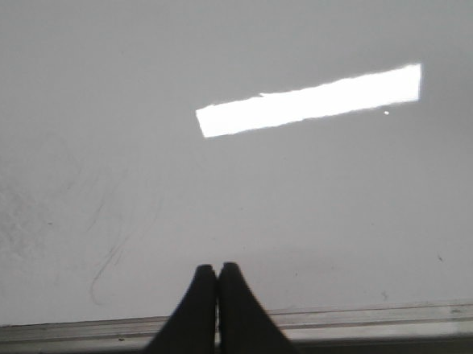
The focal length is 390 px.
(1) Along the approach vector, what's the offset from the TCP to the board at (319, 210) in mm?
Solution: 126
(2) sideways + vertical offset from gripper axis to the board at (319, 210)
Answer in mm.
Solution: right by 64, down by 31
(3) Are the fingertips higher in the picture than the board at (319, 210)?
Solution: no
